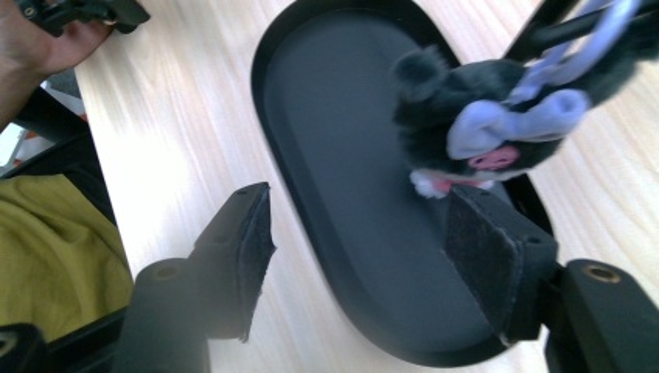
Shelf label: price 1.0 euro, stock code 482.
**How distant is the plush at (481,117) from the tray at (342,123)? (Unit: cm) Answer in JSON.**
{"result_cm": 14.9}

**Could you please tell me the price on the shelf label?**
1.0 euro.

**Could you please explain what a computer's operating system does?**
It manages the computer's hardware and lets other programs run.

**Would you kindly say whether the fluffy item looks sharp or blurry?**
Somewhat blurry.

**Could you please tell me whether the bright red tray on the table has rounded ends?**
Yes, but the tray is black.

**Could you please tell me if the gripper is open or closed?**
It's open.

